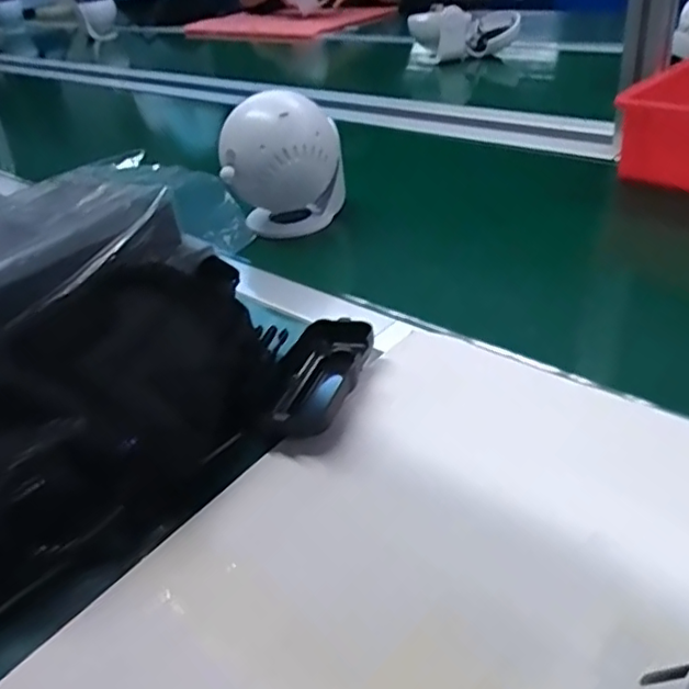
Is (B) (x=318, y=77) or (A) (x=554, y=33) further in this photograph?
(B) (x=318, y=77)

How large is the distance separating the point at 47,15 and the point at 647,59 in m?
2.187

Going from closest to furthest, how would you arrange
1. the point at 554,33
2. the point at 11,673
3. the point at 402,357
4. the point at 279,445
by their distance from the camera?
the point at 11,673 → the point at 279,445 → the point at 402,357 → the point at 554,33

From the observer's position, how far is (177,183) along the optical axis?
1.667 feet

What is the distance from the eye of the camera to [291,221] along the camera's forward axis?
70.2cm

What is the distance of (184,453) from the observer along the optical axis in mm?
378

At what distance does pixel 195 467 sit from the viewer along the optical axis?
0.380 metres

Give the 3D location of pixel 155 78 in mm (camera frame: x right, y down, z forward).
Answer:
(-480, -675, 1660)

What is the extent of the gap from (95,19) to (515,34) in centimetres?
114.2

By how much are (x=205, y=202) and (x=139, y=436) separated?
0.757ft

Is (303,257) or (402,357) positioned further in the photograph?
(303,257)

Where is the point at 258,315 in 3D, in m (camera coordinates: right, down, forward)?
(-0.071, -0.024, 0.542)

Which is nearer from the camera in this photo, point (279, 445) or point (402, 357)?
point (279, 445)

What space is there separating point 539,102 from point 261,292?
84.6 cm

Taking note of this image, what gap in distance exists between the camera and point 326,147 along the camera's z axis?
0.636 m

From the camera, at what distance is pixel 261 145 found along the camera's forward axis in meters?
0.607

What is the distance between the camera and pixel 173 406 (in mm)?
376

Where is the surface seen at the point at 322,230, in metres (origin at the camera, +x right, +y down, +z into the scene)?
(-0.024, -0.120, 0.690)

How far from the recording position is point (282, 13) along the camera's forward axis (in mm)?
1740

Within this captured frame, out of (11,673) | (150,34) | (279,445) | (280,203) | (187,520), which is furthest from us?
(150,34)

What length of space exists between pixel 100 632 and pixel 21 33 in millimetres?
2192

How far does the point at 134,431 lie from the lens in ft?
1.208

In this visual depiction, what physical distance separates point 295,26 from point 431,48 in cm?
58.8
